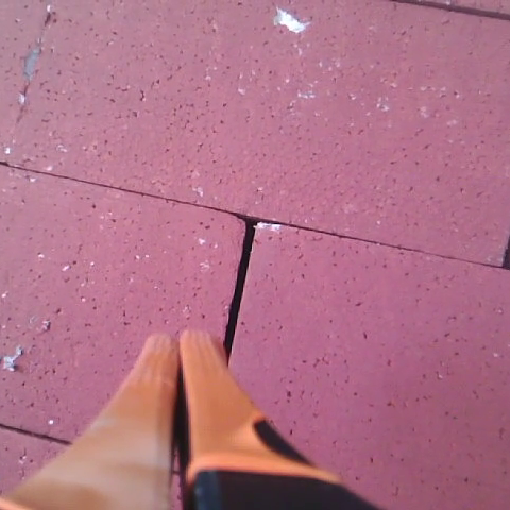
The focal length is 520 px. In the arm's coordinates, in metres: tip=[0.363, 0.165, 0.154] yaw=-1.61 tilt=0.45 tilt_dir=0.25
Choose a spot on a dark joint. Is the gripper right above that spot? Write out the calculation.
Dark joint: at (239, 276)
Spot straight below the gripper: (213, 321)
Gap right in the picture ~ 0.011 m
Gap up in the picture ~ 0.020 m
Picture right, in the arm's axes = (cos(yaw), sin(yaw)) = (cos(-1.61), sin(-1.61)) = (-0.039, -0.999)
Picture up, in the arm's axes = (-sin(yaw), cos(yaw)) = (0.999, -0.039)
Move = gap right * picture right + gap up * picture up = 0.011 * (-0.039, -0.999) + 0.020 * (0.999, -0.039) = (0.020, -0.012) m
New position = tip + move = (0.363, 0.165) + (0.020, -0.012) = (0.383, 0.153) m
Distance to move = sqrt(0.020**2 + (-0.012)**2) = 0.023 m
Lined up (within 0.02 m)? 0.023 >= 0.02, so no
